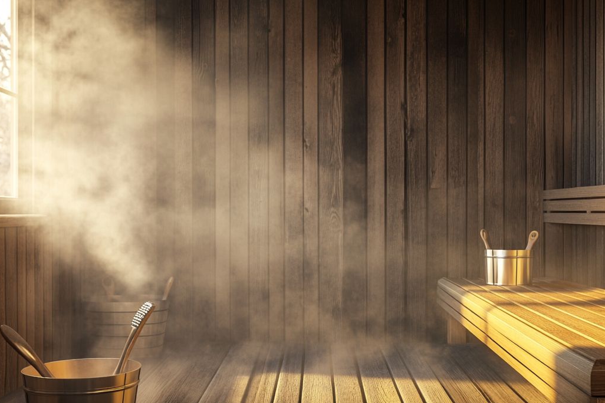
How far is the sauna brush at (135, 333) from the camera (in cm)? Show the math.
Edge pixels: (150, 301), (113, 374)
True size across the view ≈ 23.0 cm
Size in the image = √((150 − 113)² + (374 − 301)²) = 82 px
Focal length ≈ 620 px
Depth = focal length × true size / size in the image = 620 × 23.0 / 82 = 173.9 cm
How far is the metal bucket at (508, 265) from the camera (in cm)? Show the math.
Edge pixels: (485, 267), (532, 267)
True size across the view ≈ 19.8 cm
Size in the image = 532 − 485 = 47 px
Depth = focal length × true size / size in the image = 620 × 19.8 / 47 = 261.2 cm
